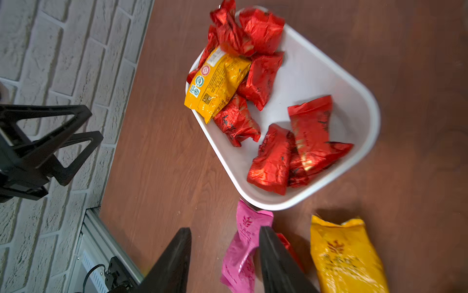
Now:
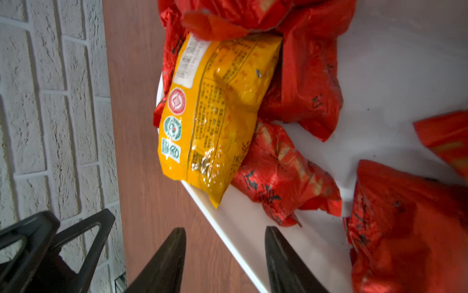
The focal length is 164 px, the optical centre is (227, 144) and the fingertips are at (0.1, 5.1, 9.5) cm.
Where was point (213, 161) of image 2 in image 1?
[213, 99]
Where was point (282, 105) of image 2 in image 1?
[246, 88]
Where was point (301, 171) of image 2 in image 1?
[246, 117]
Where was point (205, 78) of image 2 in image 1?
[220, 64]
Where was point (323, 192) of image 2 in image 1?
[251, 127]
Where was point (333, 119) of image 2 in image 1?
[264, 100]
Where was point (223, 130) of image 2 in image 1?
[220, 87]
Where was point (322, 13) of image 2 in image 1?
[267, 59]
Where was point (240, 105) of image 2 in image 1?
[230, 81]
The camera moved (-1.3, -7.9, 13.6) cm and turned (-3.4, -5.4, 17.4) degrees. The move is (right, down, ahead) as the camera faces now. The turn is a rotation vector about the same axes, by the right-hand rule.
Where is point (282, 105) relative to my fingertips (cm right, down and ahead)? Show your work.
Match in image 1: (246, 88)
Lens distortion: small
With the camera's turn undone = (246, 88) rotated by (3.4, 5.4, -17.4) degrees = (242, 71)
Shift in x = 242 - 282 = -40 px
Pixels from centre = 242 - 227 = 15 px
Depth = (focal length * move right - pixels from centre * move ahead) / shift = (164 * (-1.3) - 15 * 13.6) / (-40) = (-213.2 - 204) / (-40) = -417.2 / (-40) = 10.4 cm
Right of the camera ~ 3.5 cm
Down from the camera ~ -2.3 cm
Offset = (right, down, depth) - fingertips = (3.5, -2.3, 10.4) - (0.1, 5.1, 9.5) = (3.4, -7.4, 0.9) cm
Between the fingers? no
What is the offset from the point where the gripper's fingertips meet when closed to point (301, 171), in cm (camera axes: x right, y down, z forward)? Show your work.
Match in image 1: (246, 117)
Lens distortion: small
With the camera's turn undone = (246, 117) rotated by (3.4, 5.4, -17.4) degrees = (251, 100)
Shift in y = 100 - 171 = -71 px
Pixels from centre = 100 - 144 = -44 px
Depth = (focal length * move down - pixels from centre * move ahead) / shift = (164 * (-7.9) - (-44) * 13.6) / (-71) = (-1295.6 - (-598.4)) / (-71) = -697.2 / (-71) = 9.8 cm
Right of the camera = (x - centre x) * depth / focal length = (301 - 227) * 9.8 / 164 = 4.4 cm
Down from the camera = (y - centre y) * depth / focal length = (171 - 144) * 9.8 / 164 = 1.6 cm
Offset = (right, down, depth) - fingertips = (4.4, 1.6, 9.8) - (0.1, 5.1, 9.5) = (4.3, -3.5, 0.3) cm
Between the fingers? no
